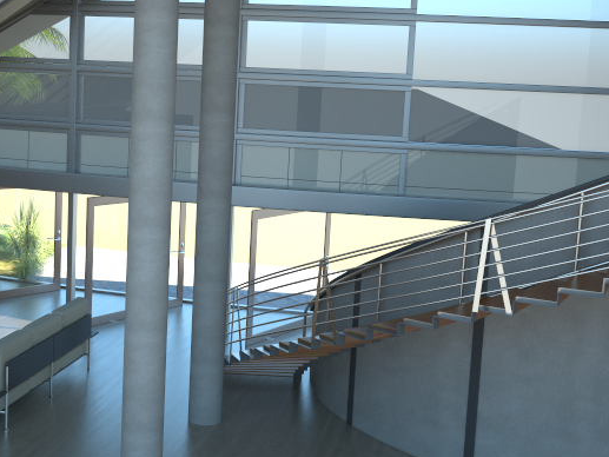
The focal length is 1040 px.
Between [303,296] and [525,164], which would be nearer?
[525,164]

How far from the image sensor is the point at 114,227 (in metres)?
15.8

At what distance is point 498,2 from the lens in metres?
14.6

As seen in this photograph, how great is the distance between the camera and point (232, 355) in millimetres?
11738

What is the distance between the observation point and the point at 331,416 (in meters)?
12.2

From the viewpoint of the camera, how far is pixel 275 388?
13132 millimetres

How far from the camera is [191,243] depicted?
23.7 m

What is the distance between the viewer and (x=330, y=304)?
33.0 ft

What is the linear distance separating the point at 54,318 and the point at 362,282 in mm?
3691

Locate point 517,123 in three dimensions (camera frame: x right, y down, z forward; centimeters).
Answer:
(295, -147, 1479)

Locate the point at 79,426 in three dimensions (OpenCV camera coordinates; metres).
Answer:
(-2.45, 2.16, 11.25)

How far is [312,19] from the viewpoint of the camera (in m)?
14.8

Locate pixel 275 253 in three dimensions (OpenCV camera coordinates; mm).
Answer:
(-439, 372, 15395)

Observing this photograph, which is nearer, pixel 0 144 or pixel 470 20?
pixel 470 20

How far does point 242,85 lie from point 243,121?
526 mm

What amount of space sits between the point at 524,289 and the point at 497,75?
17.8 ft

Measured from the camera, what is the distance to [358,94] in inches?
585

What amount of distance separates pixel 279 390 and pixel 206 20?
4743 millimetres

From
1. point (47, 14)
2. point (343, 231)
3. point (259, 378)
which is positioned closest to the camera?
point (259, 378)

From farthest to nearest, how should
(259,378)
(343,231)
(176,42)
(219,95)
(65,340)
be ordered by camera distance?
(343,231) → (259,378) → (65,340) → (219,95) → (176,42)

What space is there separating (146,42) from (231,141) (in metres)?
2.64

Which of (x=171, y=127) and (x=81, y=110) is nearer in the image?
(x=171, y=127)

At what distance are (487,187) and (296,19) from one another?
141 inches
